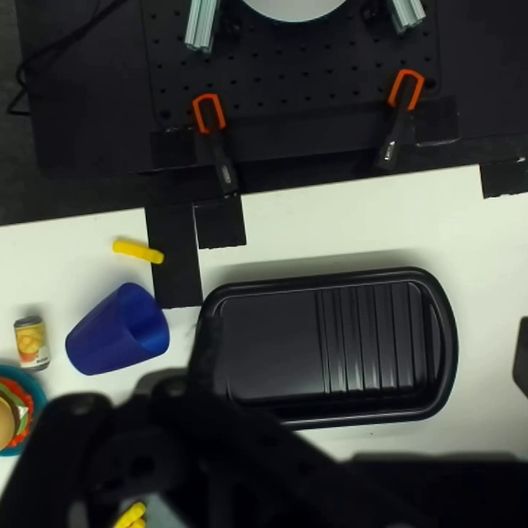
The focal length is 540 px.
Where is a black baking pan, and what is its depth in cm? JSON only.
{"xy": [325, 349], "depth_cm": 55.2}
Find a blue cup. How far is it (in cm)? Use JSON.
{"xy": [117, 338], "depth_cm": 50.4}
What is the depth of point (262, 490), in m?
0.084
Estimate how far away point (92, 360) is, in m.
0.526
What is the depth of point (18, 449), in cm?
58.2
